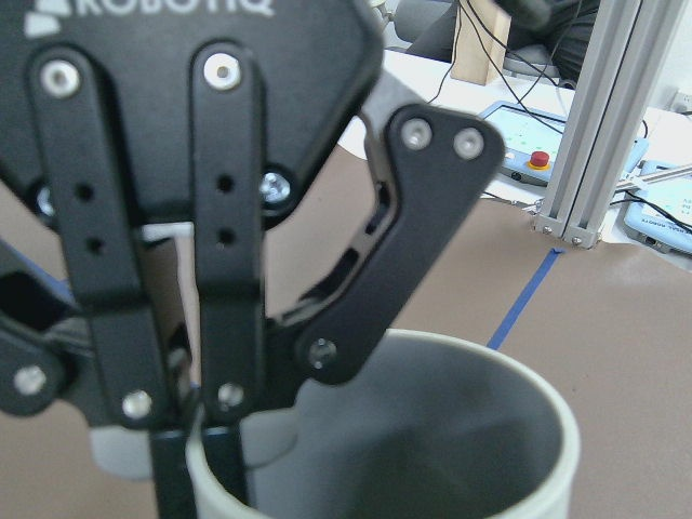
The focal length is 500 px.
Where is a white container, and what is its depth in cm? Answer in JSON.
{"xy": [446, 429], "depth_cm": 15.4}
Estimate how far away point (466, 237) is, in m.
0.57
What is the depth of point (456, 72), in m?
1.20
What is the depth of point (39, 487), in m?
0.35
